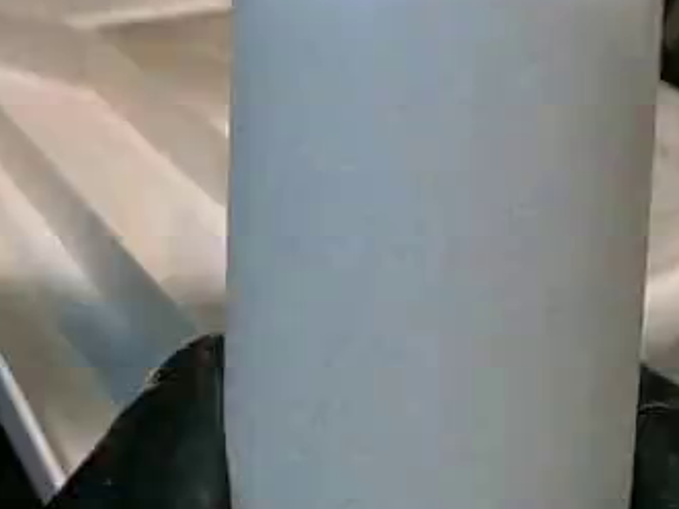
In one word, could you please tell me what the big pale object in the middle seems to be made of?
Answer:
Plastic
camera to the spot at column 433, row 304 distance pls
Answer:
2.8 in, roughly.
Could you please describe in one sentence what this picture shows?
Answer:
A large, smooth, pale grey object fills the middle of the view, with dark shapes at the lower left and right edges and a beige surface crossed by light and shadow behind it.
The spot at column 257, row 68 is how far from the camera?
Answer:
3.0 in or so.
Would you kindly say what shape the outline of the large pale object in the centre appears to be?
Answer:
Roughly a tall rectangle
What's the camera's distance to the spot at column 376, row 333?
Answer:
2.8 in, roughly.
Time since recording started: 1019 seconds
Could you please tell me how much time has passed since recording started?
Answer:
1019 seconds
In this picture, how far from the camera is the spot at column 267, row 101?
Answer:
I'd say 3.0 in.
